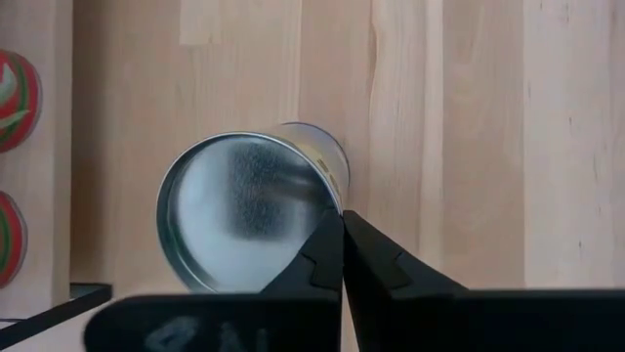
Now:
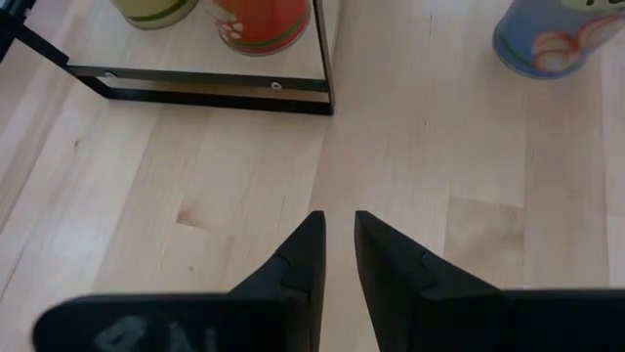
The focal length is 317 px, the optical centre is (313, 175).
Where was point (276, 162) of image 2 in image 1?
out of view
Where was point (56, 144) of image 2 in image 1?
out of view
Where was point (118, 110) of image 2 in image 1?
out of view
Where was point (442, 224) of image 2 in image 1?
out of view
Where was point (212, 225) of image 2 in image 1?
out of view
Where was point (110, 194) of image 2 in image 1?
out of view
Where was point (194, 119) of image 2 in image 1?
out of view
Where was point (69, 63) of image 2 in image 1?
out of view
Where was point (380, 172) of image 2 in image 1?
out of view
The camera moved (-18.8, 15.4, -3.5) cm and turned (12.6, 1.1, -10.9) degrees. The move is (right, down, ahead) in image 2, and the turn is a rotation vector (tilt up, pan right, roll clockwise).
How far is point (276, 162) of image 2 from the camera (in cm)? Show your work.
Same point in image 1: out of view, so can't triangulate
Depth: about 23.6 cm
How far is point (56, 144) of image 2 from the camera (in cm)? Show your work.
Same point in image 1: out of view, so can't triangulate
Depth: about 26.6 cm
